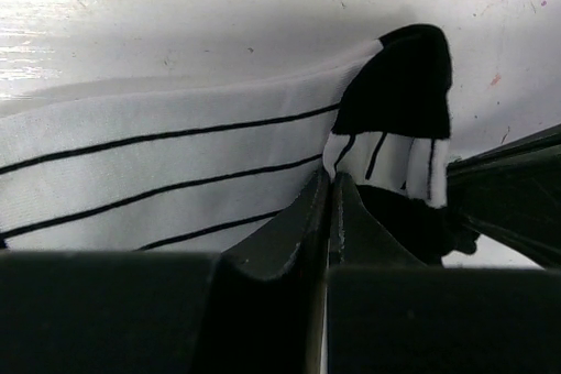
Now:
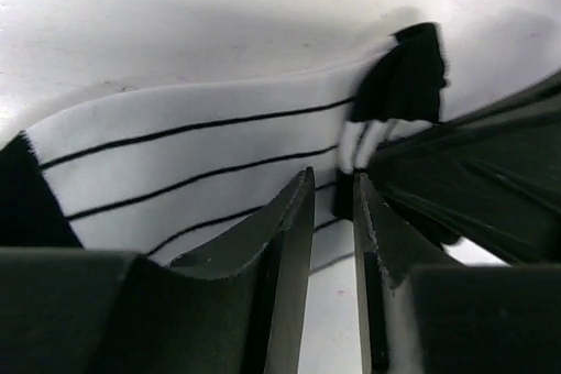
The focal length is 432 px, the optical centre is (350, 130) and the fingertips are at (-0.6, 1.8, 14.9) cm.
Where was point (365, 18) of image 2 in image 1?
[322, 11]
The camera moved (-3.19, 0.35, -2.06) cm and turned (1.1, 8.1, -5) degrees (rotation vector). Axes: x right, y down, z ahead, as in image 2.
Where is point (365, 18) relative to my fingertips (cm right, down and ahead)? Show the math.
In image 1: (322, 11)
Lens distortion: small
Corrected for the turn = (322, 11) rotated by (-1.1, -8.1, 5) degrees = (270, 13)
Parallax in x = 270 - 365 = -95 px
Pixels from centre = 270 - 350 = -80 px
Depth = (focal length * move right - pixels from centre * move ahead) / parallax = (432 * (-3.19) - (-80) * (-2.06)) / (-95) = (-1378.08 - 164.8) / (-95) = -1542.88 / (-95) = 16.2 cm
Right of the camera = (x - centre x) * depth / focal length = (365 - 350) * 16.2 / 432 = 0.6 cm
Down from the camera = (y - centre y) * depth / focal length = (18 - 130) * 16.2 / 432 = -4.2 cm
Offset = (right, down, depth) - fingertips = (0.6, -4.2, 16.2) - (-0.6, 1.8, 14.9) = (1.2, -6.0, 1.3) cm
Between the fingers? no
